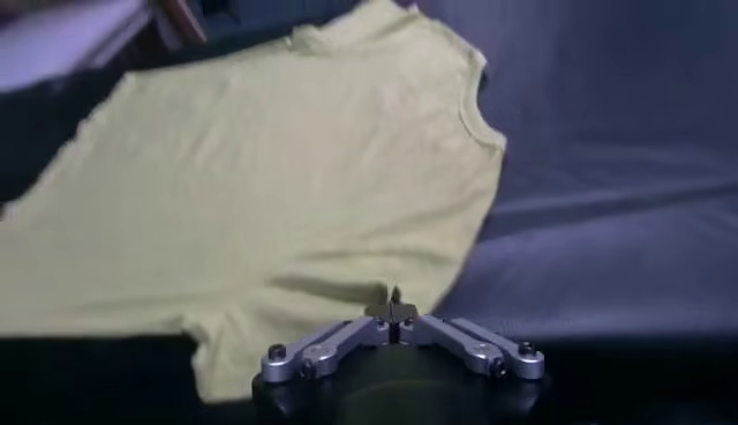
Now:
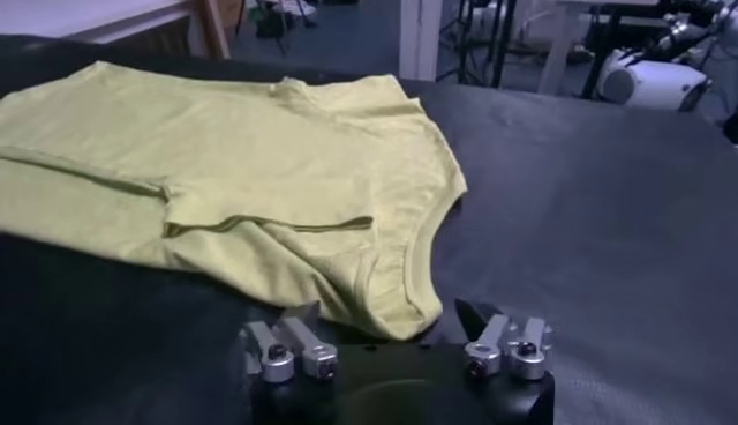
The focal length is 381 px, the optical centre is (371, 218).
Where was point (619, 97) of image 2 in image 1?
out of view
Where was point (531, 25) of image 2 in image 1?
out of view
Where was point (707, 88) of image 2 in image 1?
out of view
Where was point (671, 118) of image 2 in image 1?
out of view
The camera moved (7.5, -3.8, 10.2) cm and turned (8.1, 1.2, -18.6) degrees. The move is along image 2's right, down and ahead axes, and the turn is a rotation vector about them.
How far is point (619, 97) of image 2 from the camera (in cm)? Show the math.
Same point in image 1: out of view, so can't triangulate
Depth ≈ 234.8 cm
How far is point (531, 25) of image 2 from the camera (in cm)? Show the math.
Same point in image 1: out of view, so can't triangulate
Depth ≈ 302.0 cm
